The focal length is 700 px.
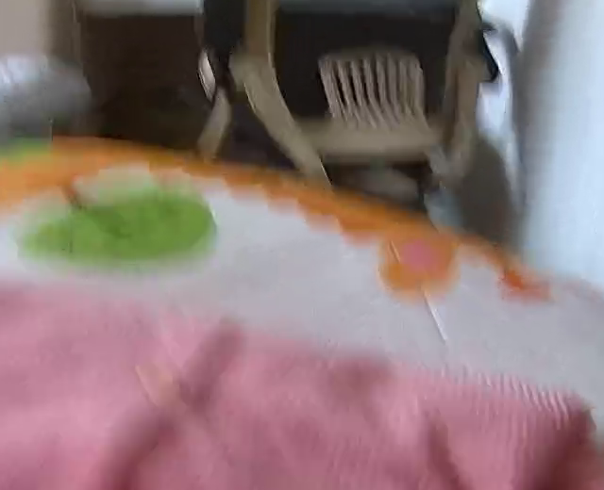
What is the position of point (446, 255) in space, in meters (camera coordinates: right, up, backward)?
(0.083, -0.005, -0.400)

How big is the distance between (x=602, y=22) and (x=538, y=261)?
443 millimetres

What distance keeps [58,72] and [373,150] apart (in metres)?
0.651

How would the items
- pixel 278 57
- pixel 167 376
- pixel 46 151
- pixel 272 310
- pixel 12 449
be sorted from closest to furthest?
pixel 12 449 < pixel 167 376 < pixel 272 310 < pixel 46 151 < pixel 278 57

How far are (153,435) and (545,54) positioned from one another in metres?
1.149

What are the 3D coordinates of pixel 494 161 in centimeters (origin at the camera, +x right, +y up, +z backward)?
(40.0, 18.4, -143.2)

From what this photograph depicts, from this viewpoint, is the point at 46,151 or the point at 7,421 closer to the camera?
the point at 7,421

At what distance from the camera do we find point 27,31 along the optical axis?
4.684 ft

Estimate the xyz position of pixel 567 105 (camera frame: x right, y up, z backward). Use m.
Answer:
(0.428, 0.242, -1.080)

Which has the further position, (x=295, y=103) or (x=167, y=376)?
(x=295, y=103)

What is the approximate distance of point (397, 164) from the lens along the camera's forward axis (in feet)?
4.046

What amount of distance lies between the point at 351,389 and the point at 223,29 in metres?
0.860

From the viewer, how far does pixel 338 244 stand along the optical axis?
42.4 centimetres

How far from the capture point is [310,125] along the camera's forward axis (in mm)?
1128

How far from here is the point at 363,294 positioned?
370 mm

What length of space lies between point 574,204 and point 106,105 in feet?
3.870

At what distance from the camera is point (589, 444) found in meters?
0.225

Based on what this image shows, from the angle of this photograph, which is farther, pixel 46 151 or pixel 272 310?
pixel 46 151

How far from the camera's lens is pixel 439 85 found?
1.219m

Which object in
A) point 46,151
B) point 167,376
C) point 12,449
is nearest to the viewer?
point 12,449

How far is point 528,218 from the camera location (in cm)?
125.3

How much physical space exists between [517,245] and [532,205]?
9.8cm

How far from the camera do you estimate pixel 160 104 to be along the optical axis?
1755mm
